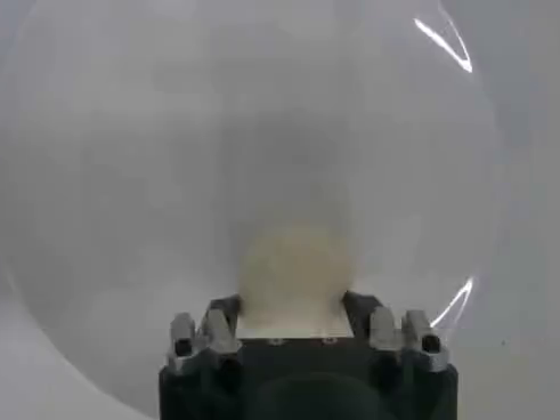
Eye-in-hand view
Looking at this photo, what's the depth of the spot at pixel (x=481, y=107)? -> 0.266 m
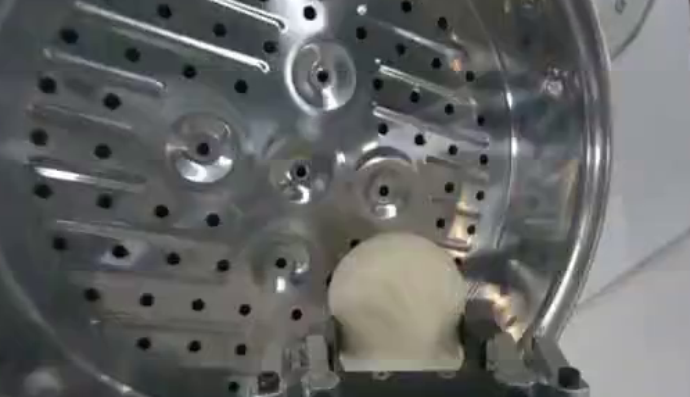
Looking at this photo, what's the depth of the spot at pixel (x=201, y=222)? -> 0.234 m
